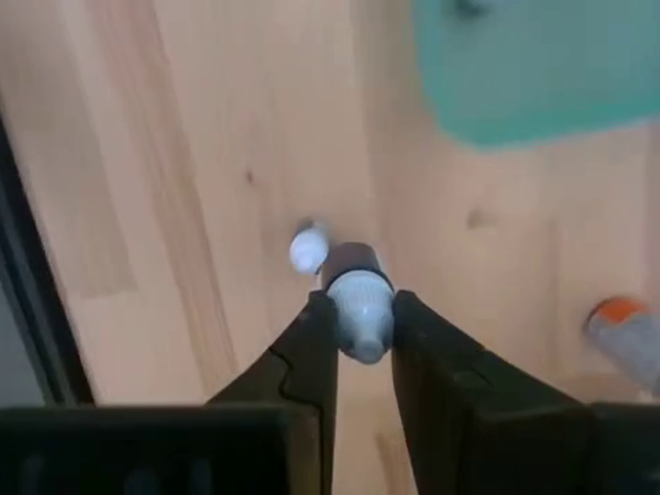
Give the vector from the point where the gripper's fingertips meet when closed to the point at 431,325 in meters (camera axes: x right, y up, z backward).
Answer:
(0.011, 0.004, 0.025)

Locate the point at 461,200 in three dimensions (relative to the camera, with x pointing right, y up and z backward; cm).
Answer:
(6.9, 2.5, -23.8)

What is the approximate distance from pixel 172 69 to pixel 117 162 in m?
0.056

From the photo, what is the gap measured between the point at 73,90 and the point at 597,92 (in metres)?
0.262

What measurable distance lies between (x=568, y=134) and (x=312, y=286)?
15.5cm

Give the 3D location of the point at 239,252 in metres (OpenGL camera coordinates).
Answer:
(-0.049, -0.003, -0.244)

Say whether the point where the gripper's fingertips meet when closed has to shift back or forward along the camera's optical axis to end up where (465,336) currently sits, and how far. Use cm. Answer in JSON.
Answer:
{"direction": "back", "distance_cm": 3.0}

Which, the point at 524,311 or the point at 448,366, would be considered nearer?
the point at 448,366

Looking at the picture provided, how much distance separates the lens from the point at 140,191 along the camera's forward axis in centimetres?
23.5

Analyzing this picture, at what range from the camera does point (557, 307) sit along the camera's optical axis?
0.836 feet

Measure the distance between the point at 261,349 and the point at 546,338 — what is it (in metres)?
0.165

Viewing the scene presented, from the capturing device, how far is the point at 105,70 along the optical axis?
219 mm

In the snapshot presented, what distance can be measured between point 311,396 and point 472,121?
0.200 metres

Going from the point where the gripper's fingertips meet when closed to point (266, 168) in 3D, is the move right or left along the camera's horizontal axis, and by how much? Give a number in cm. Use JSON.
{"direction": "left", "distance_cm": 4.1}

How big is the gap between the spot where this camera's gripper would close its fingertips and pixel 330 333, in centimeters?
2.9

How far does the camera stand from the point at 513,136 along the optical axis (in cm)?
22.9

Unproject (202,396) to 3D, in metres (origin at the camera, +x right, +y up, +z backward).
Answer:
(-0.077, -0.091, -0.269)

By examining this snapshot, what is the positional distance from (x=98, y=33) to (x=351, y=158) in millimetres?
138

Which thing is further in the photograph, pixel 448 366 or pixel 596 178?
pixel 596 178

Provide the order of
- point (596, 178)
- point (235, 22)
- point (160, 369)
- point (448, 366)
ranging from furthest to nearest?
1. point (160, 369)
2. point (596, 178)
3. point (235, 22)
4. point (448, 366)

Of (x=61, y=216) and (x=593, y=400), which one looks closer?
(x=61, y=216)

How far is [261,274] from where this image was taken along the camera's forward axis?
0.814 feet

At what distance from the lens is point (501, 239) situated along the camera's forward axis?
244 millimetres

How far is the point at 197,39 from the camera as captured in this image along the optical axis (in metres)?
0.215

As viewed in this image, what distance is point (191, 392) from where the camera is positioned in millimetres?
268

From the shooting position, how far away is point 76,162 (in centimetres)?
23.1

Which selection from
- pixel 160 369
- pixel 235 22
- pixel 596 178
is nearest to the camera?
pixel 235 22
